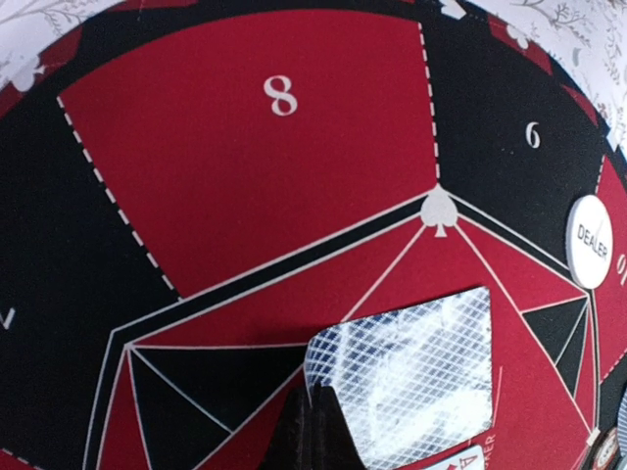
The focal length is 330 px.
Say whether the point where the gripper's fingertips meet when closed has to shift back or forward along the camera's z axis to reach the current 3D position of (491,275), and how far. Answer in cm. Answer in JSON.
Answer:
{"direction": "forward", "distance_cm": 1.9}

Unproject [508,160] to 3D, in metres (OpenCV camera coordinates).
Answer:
(0.080, -0.029, 0.117)

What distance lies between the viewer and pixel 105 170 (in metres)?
0.085

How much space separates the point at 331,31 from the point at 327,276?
0.083 m

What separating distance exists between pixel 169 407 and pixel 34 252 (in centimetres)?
6.4

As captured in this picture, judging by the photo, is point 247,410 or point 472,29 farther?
point 472,29

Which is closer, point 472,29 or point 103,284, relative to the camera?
point 103,284

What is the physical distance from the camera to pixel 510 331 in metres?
0.114

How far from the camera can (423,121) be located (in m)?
0.108

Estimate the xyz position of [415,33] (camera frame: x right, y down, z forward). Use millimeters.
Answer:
(41, -76, 110)

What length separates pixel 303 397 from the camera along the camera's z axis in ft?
0.278

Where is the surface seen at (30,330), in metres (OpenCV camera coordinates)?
(-0.089, 0.032, 0.077)

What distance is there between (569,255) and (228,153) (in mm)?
151

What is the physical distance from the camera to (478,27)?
0.118 metres

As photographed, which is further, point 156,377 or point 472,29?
point 472,29

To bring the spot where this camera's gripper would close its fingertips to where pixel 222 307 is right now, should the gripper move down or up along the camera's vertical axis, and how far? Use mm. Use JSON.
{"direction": "up", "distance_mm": 30}

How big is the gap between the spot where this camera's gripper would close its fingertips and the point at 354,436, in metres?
0.021

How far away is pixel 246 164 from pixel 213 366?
60 millimetres

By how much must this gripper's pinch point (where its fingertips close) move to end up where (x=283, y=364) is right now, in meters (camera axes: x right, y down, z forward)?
(-0.008, -0.012, 0.001)

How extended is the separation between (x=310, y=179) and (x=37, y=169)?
0.287 feet

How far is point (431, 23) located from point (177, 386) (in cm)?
16.1

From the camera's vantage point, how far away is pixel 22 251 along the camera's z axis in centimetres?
7.7

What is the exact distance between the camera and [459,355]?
10.6cm

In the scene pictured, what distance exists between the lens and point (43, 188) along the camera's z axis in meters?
0.080

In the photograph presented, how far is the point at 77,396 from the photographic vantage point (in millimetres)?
79
